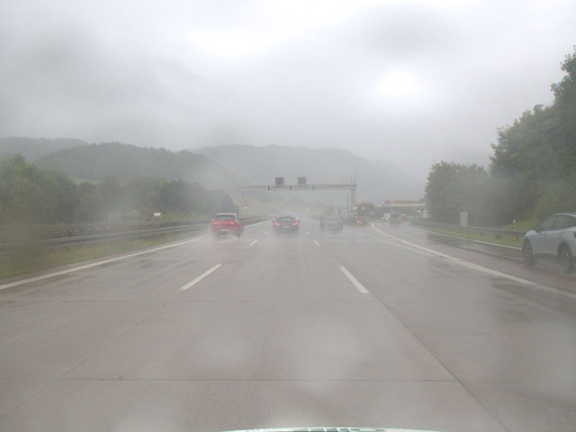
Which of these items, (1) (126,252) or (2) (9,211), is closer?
(1) (126,252)

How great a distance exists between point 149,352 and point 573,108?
42756mm

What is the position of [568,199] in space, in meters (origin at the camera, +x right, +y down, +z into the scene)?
(17.63, -0.99, 35.94)

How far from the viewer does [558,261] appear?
15996 mm

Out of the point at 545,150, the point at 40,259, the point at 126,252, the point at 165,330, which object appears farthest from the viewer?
the point at 545,150

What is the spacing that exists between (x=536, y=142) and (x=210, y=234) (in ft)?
99.4

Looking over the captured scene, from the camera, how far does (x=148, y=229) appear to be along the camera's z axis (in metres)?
31.6

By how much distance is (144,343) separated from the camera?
735 centimetres

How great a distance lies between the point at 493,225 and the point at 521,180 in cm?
817

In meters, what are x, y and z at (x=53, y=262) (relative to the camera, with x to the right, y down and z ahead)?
(-6.83, 1.30, 17.23)

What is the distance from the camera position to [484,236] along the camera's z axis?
3815cm

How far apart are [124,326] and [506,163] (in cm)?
4858

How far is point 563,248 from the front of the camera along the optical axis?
15635 millimetres

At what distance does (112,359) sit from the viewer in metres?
6.49

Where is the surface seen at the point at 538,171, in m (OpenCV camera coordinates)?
(19.45, -3.33, 44.49)

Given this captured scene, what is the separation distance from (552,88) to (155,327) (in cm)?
3978

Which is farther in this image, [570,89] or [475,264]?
[570,89]

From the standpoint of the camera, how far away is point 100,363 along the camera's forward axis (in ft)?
20.9

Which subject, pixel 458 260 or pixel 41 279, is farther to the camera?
pixel 458 260

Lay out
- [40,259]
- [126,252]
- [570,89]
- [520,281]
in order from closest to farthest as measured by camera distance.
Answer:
1. [520,281]
2. [40,259]
3. [126,252]
4. [570,89]

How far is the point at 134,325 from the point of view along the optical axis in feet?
27.6

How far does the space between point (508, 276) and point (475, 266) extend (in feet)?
10.6

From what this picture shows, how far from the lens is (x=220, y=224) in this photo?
3616 cm
